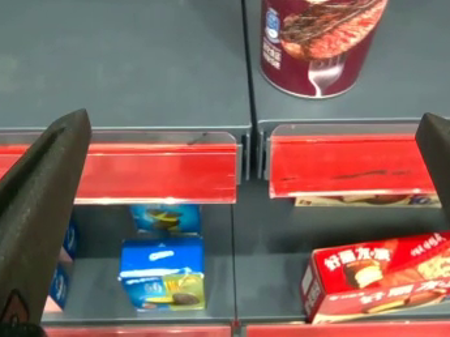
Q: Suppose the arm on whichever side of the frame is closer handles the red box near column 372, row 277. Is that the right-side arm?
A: yes
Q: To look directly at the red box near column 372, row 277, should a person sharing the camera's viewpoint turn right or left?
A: right
